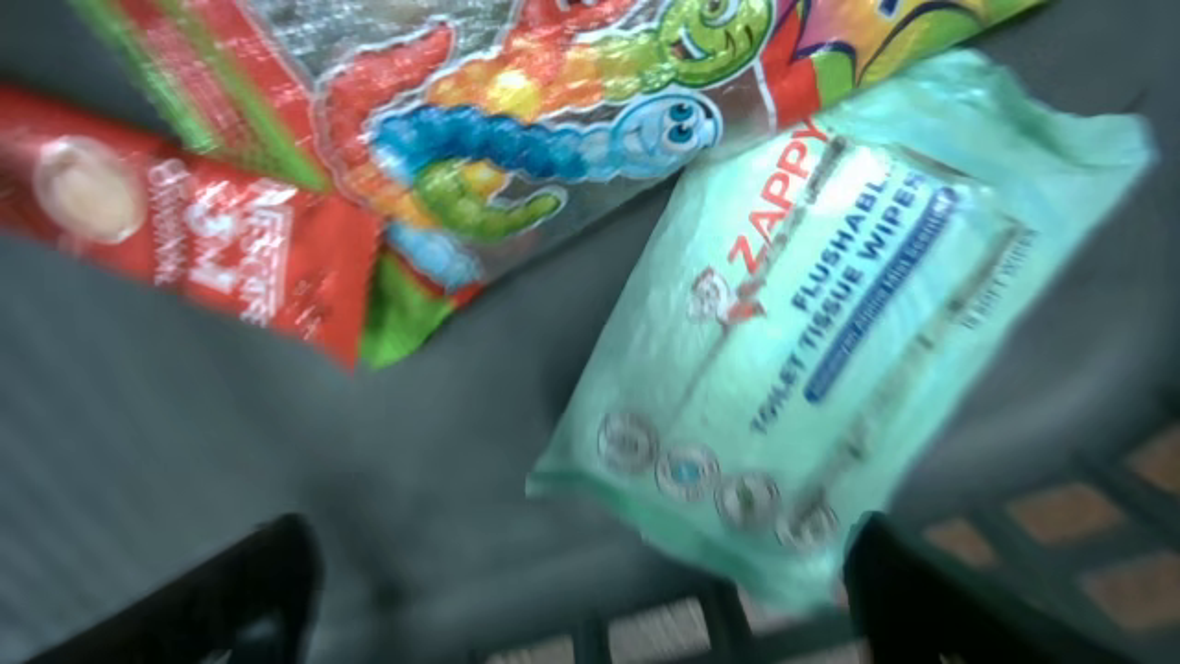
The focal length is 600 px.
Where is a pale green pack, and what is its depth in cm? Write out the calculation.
Location: (858, 248)
Edge pixels: (647, 538), (993, 64)
Apparent size = sqrt((993 - 647)^2 + (538 - 64)^2) = 587 px
Physical size ≈ 12.0 cm
Distance = focal length * physical size / apparent size = 600 * 12.0 / 587 = 12.3 cm
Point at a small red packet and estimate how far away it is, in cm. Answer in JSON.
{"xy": [211, 231], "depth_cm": 11.1}
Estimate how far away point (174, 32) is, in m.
0.098
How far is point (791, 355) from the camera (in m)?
0.125
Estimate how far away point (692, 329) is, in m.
0.127
